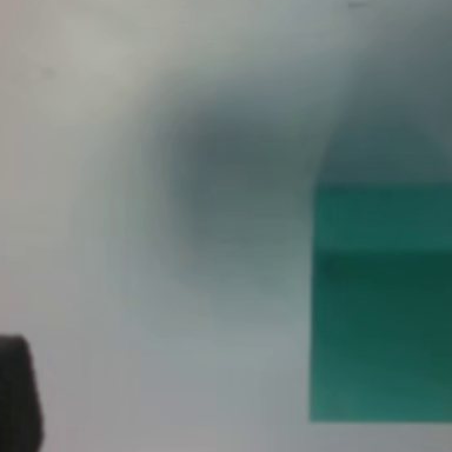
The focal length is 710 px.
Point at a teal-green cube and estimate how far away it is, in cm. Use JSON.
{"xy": [413, 261], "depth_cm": 13.3}
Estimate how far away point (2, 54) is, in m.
0.156
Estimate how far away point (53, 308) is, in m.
0.171
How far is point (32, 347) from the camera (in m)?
0.174
